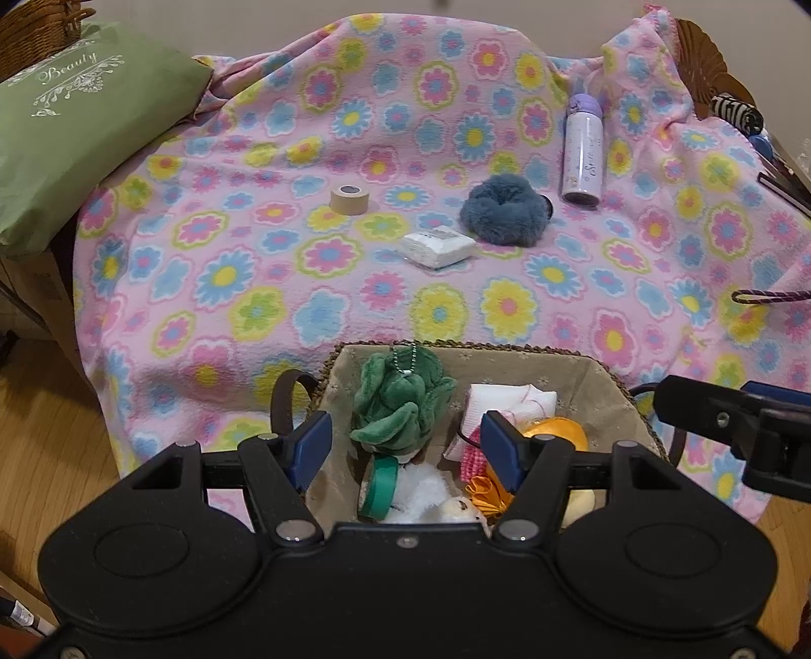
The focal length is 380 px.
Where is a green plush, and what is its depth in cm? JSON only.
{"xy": [400, 400], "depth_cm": 25.3}
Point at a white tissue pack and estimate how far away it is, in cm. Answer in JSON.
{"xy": [439, 248], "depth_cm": 34.9}
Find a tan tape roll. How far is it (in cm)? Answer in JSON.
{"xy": [348, 199], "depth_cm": 42.8}
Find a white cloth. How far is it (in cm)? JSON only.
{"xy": [507, 400], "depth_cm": 27.3}
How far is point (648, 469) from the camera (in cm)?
7.6
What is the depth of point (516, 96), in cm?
49.0
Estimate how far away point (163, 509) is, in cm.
5.7
